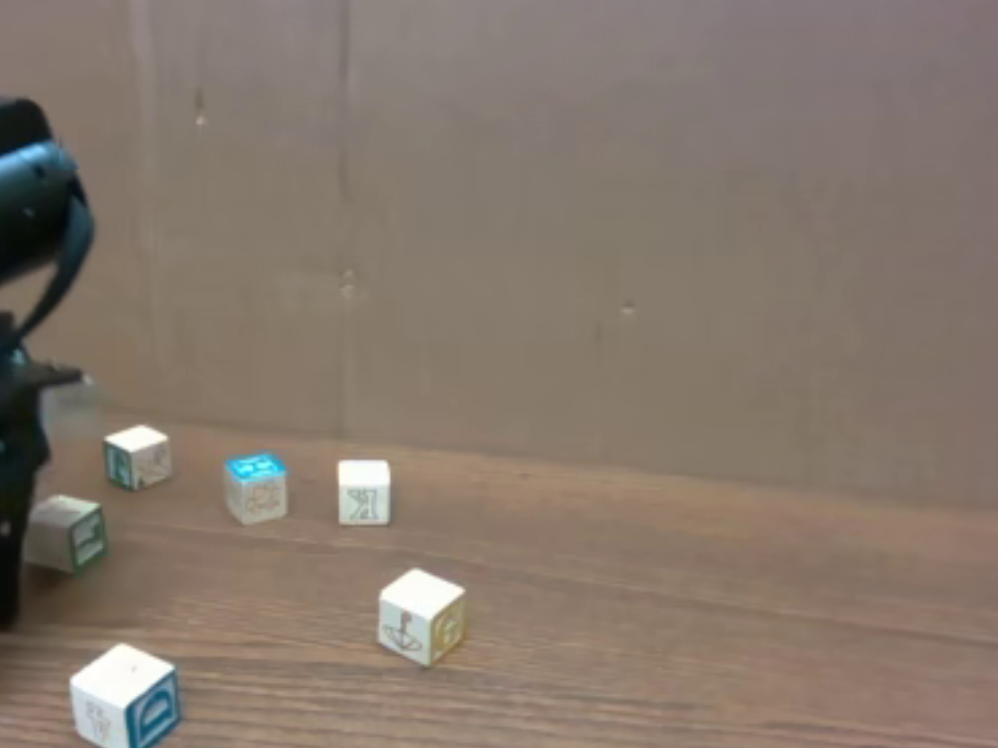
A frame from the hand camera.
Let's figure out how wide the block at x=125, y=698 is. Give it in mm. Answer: Probably around 44 mm.
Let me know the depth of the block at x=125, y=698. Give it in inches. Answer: Around 13.4 in.
